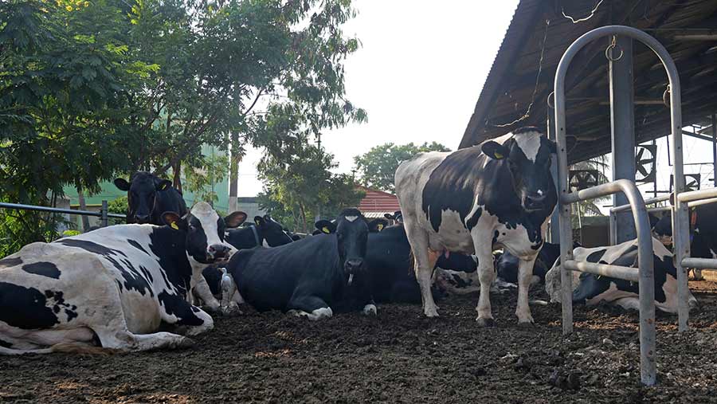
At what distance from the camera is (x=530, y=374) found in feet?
12.8

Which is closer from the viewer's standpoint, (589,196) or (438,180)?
(589,196)

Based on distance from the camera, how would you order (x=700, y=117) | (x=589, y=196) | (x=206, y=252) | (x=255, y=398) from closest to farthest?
(x=255, y=398) → (x=589, y=196) → (x=206, y=252) → (x=700, y=117)

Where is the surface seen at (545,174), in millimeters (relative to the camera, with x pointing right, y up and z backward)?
(1543, 230, -6188)

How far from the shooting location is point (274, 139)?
30.2m

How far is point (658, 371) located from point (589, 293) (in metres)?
3.55

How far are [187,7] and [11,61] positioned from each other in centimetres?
1442

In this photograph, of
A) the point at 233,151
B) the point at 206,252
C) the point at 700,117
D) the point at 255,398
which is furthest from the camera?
the point at 233,151

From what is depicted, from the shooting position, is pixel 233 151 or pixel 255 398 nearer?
pixel 255 398

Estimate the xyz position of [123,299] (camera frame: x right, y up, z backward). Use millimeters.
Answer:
(-1588, -658, -5070)

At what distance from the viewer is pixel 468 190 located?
268 inches

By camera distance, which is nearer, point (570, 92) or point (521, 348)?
point (521, 348)

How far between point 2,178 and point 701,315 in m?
10.2

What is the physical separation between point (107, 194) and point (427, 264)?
3155 cm

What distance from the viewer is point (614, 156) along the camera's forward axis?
8.47 m

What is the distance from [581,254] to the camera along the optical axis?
8.14 metres

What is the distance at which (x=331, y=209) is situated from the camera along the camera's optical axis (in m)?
39.5

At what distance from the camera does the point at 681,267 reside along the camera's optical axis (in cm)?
483

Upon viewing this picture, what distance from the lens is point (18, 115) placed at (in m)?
10.6

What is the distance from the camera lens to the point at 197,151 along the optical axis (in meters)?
20.6

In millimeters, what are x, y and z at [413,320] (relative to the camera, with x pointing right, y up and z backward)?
(493, -1073, -6773)

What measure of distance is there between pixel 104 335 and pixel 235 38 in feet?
53.3

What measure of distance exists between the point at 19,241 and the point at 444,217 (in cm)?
718
